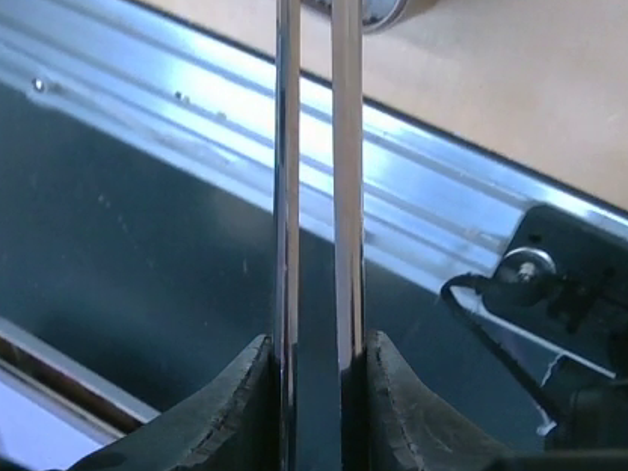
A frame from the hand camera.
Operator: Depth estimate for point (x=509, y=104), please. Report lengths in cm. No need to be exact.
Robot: The camera is 28 centimeters from point (x=509, y=104).
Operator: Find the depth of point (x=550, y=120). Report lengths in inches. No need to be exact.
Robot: 11 inches from the camera.
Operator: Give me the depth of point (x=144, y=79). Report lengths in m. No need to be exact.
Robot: 0.38 meters, roughly.
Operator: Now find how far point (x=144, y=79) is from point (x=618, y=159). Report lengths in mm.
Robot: Straight line: 273 millimeters.
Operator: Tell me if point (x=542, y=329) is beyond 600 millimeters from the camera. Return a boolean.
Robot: false
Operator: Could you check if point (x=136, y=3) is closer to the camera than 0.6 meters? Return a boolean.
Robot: true
